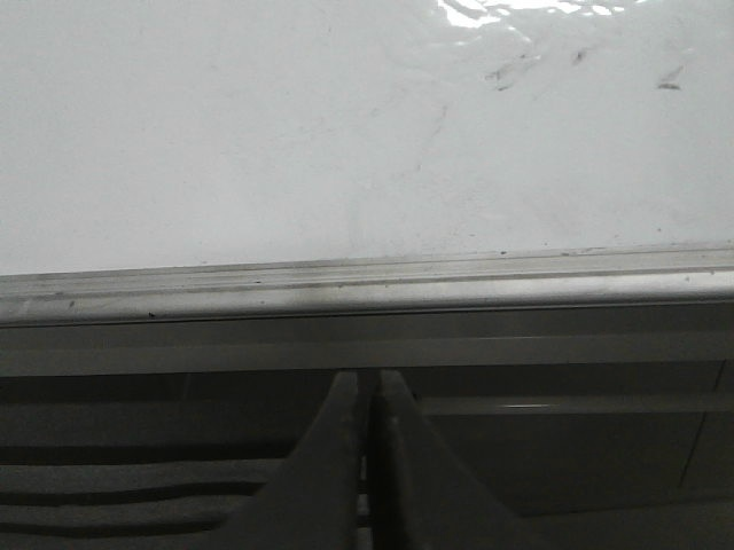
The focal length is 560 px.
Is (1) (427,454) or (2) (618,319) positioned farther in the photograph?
(2) (618,319)

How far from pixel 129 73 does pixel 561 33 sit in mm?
179

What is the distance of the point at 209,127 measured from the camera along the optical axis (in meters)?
0.24

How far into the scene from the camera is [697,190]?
0.697 ft

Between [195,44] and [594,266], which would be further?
[195,44]

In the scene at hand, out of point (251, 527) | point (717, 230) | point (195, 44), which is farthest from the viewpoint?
point (195, 44)

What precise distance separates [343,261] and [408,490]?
0.519ft

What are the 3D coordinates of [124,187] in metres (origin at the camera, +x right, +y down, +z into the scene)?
(-0.103, -0.027, 0.240)

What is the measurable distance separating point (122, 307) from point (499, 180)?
16.1cm

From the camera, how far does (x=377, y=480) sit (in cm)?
9.4

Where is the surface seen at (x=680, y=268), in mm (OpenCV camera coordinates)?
(114, 6, 208)

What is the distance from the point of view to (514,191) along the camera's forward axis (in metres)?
0.22

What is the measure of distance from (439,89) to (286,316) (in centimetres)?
11.0

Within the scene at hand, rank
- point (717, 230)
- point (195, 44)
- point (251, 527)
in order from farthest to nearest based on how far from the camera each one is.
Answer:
point (195, 44)
point (717, 230)
point (251, 527)

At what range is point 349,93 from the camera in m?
0.23

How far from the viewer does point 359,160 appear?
22.9cm

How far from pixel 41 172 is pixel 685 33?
267 millimetres

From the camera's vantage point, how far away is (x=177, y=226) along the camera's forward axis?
0.775ft

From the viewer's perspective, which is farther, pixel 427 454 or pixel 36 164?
pixel 36 164

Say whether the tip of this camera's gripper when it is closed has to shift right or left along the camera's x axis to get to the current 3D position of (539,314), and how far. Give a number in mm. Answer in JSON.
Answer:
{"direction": "right", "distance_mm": 67}

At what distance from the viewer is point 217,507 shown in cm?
38.5

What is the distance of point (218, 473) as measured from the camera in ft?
1.18

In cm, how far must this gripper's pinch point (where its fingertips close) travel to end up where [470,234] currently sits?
12.0

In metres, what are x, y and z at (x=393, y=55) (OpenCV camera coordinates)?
(0.011, -0.080, 0.231)

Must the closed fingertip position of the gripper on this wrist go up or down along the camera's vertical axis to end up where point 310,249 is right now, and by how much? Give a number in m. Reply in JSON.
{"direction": "up", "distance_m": 0.034}

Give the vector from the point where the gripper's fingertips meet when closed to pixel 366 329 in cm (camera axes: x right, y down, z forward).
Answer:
(0.0, -0.1, 11.4)

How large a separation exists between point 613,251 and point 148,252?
0.18 meters
